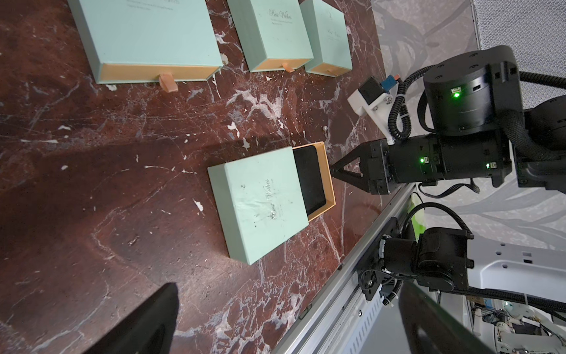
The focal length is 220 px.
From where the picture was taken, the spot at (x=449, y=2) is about 0.51 metres away.
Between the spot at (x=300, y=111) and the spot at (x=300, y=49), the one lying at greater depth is the spot at (x=300, y=111).
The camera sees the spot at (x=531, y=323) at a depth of 0.94 metres.
